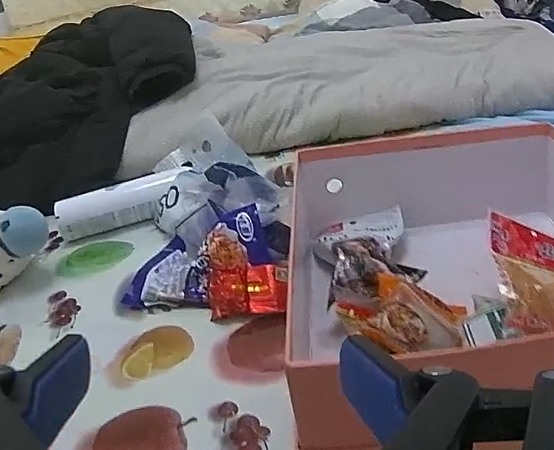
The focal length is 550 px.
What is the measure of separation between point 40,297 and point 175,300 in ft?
0.61

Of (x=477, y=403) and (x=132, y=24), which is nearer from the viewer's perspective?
(x=477, y=403)

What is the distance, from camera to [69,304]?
606 millimetres

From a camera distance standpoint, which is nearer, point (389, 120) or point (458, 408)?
point (458, 408)

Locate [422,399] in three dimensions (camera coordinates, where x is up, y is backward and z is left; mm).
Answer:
(-32, -95, -27)

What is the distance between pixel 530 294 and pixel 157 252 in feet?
1.48

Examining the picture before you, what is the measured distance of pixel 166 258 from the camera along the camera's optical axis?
24.31 inches

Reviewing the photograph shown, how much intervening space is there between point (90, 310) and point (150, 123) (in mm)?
388

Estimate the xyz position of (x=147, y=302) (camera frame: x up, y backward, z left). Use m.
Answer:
(-0.085, -0.586, 0.141)

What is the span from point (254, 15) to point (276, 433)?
179.9 cm

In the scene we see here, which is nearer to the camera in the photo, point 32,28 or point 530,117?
point 530,117

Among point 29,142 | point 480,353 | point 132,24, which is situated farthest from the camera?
point 132,24

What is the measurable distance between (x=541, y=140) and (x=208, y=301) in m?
0.42

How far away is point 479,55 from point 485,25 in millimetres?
263

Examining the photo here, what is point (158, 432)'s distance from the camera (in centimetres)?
43.0

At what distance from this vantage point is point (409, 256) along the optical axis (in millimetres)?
594

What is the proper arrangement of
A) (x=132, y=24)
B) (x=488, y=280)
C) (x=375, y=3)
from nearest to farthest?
(x=488, y=280), (x=132, y=24), (x=375, y=3)

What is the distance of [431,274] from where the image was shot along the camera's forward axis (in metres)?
0.56

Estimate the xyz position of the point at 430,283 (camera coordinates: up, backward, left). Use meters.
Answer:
(-0.060, -0.548, -0.159)

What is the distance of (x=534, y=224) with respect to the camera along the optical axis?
23.72 inches

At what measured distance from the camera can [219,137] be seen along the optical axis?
2.559 feet

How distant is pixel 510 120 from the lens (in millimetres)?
839

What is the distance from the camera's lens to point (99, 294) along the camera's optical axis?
617 millimetres
